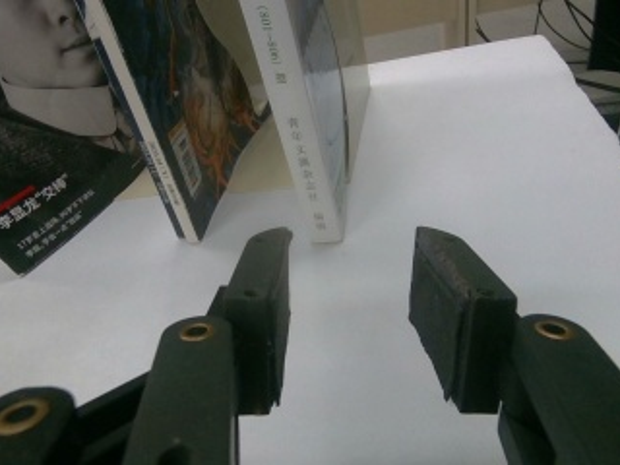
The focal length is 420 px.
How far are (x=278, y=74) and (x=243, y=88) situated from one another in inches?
6.19

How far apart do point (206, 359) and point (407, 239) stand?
0.530ft

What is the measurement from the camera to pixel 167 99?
21.1 centimetres

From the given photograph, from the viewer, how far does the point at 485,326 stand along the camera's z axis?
0.071 metres

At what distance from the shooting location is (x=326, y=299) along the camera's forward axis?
193mm

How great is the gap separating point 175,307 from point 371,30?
4.856ft

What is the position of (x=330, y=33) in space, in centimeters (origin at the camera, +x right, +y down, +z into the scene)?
(1.0, -10.1, 21.3)

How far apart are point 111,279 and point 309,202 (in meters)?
0.126

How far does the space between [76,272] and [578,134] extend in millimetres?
306

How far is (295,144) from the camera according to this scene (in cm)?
18.1

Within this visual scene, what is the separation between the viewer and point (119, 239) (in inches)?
10.60

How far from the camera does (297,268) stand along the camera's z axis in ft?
0.696

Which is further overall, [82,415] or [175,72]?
[175,72]

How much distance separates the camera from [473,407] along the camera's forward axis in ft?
0.246

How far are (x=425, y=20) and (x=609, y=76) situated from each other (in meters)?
0.659

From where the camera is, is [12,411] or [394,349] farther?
[394,349]

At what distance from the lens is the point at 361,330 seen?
176 millimetres

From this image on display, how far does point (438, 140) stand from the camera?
0.882 ft

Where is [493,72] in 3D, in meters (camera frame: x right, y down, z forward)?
(0.140, -0.122, 0.320)

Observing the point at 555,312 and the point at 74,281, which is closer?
the point at 555,312

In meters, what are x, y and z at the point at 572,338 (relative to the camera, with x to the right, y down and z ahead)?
(0.041, 0.016, 0.064)

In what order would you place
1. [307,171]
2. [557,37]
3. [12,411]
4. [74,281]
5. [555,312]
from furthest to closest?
[557,37], [74,281], [307,171], [555,312], [12,411]

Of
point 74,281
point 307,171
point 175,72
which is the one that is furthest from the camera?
point 74,281
